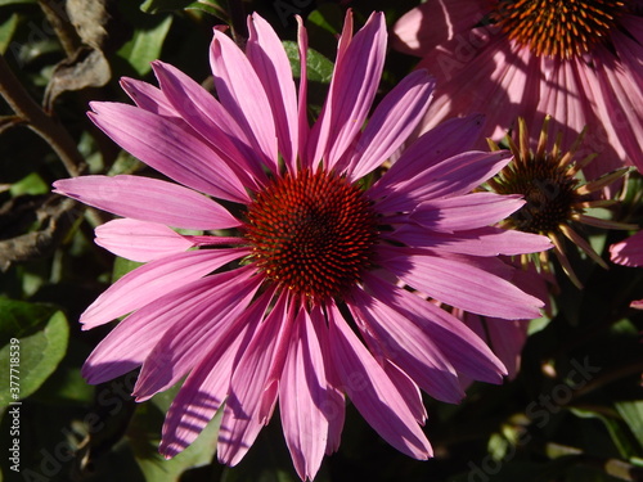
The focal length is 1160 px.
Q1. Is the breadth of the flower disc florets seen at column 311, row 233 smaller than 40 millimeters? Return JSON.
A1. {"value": true}

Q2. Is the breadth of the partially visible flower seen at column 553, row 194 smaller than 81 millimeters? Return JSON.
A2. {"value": true}

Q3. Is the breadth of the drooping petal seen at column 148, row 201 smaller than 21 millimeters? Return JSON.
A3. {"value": true}

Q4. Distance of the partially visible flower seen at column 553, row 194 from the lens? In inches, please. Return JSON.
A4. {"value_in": 10.4}

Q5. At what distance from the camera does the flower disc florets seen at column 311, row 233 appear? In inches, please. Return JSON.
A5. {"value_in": 10.8}

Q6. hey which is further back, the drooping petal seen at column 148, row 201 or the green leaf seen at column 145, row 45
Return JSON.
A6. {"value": "green leaf"}

